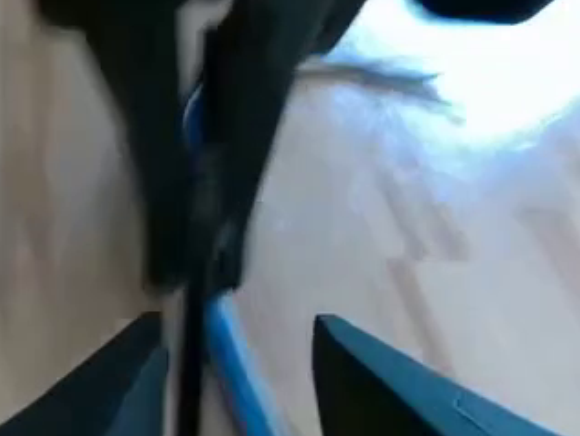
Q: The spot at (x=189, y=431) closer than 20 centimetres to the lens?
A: yes
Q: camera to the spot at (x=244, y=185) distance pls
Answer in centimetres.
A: Around 10.8 centimetres.
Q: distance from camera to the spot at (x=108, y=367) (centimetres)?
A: About 7.5 centimetres from the camera.
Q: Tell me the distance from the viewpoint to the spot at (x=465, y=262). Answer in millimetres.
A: Depth: 244 millimetres.
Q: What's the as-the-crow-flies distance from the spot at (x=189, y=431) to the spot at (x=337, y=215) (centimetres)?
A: 10.8 centimetres
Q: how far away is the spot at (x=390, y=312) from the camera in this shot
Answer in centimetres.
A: It's about 20.7 centimetres away.
